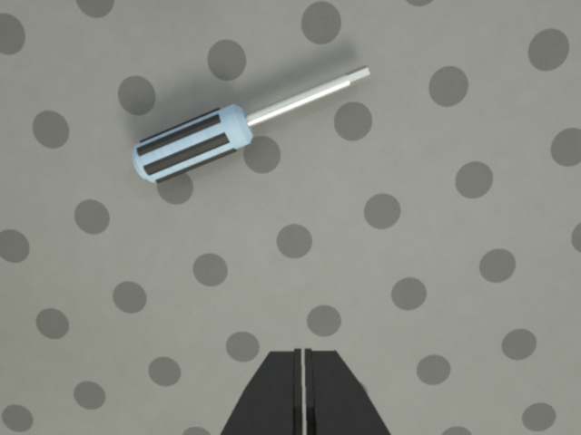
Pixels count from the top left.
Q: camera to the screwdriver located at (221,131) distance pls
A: 182 mm
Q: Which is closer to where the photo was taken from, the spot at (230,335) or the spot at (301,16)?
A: the spot at (301,16)
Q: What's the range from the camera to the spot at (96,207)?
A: 212 mm
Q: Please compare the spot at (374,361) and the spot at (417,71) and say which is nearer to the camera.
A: the spot at (417,71)
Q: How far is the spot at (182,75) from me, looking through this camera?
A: 197 mm
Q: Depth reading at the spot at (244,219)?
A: 211 mm
